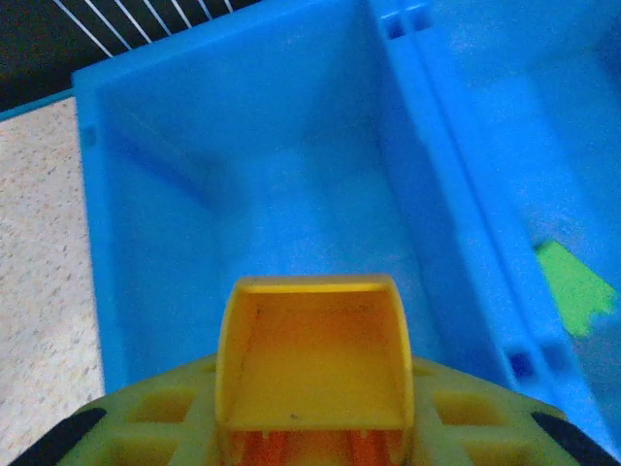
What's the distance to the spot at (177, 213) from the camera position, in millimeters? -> 214mm.
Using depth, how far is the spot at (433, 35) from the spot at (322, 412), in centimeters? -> 14.7cm.
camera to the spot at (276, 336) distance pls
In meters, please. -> 0.081m.
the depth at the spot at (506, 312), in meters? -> 0.122m.
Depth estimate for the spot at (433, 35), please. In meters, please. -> 0.150m.
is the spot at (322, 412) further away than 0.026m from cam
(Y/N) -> Y.
